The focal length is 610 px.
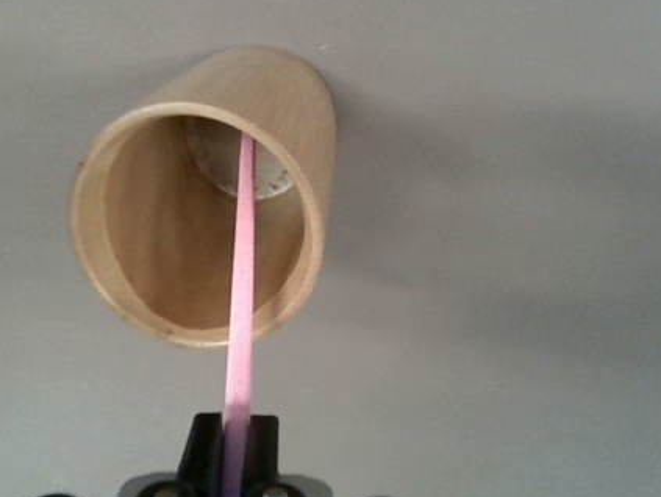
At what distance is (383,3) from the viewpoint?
0.880 ft

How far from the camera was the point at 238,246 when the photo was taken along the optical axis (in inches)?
7.89

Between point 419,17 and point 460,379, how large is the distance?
0.202m

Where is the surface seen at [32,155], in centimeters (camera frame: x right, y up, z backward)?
(-15.7, 4.9, -30.4)

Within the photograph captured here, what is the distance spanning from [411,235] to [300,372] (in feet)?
0.358

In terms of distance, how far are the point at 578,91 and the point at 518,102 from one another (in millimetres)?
27

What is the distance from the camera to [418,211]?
313 mm

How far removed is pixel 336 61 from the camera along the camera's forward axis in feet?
0.920

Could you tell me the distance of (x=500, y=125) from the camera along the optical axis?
0.292 meters

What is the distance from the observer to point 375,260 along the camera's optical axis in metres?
0.326

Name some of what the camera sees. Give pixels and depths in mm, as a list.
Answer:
- pink chopstick (241,293): 187 mm
- tan wooden cup (205,214): 290 mm

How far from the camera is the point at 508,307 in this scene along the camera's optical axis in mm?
337

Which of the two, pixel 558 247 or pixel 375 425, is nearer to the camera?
pixel 558 247

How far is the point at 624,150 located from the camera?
0.296 m

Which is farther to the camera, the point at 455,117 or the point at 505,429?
the point at 505,429

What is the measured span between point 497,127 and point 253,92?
13.3 centimetres

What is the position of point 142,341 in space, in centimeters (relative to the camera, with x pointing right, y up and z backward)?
(-11.3, -5.6, -35.6)

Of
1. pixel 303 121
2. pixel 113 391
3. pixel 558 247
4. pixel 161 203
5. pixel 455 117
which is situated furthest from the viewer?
pixel 113 391
